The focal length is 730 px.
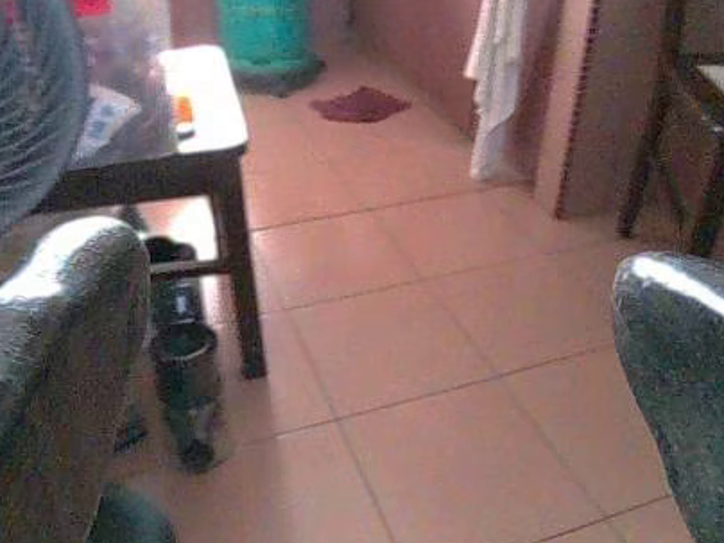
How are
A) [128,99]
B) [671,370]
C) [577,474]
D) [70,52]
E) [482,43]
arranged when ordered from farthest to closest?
[482,43], [577,474], [128,99], [70,52], [671,370]

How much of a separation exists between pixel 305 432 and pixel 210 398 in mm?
168

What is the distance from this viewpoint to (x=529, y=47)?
148.9 cm

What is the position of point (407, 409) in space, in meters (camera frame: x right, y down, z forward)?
(0.066, 0.203, 1.099)

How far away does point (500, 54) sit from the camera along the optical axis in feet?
4.763

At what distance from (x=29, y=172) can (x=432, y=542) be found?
2.235 feet

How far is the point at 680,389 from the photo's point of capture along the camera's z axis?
3.43 inches

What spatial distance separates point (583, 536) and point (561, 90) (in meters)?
0.848

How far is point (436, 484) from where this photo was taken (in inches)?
39.33

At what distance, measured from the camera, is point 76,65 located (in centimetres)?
47.8

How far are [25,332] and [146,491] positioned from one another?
98.4 cm

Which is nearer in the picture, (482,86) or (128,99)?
(128,99)

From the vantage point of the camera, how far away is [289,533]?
93.6cm

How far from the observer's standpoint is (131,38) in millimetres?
779

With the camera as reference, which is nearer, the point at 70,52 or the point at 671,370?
the point at 671,370

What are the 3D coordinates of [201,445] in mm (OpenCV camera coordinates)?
(-209, 224, 954)

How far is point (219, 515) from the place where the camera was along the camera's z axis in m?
0.952

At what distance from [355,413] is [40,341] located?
3.416 ft

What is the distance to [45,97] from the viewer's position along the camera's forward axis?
0.475 meters

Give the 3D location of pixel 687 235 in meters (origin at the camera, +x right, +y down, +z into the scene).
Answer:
(0.482, -0.054, 1.101)

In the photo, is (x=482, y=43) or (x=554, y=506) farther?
(x=482, y=43)

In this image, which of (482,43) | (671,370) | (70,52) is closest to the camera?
(671,370)

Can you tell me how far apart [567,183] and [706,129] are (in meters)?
0.471
